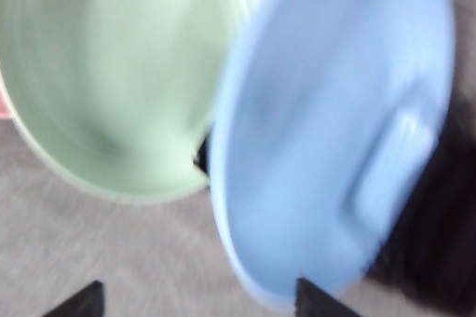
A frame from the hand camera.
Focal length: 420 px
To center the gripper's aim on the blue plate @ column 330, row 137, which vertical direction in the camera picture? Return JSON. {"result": "up"}
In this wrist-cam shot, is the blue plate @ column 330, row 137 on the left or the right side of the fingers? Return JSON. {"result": "right"}
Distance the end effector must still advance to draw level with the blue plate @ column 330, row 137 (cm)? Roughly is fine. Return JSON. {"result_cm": 15}
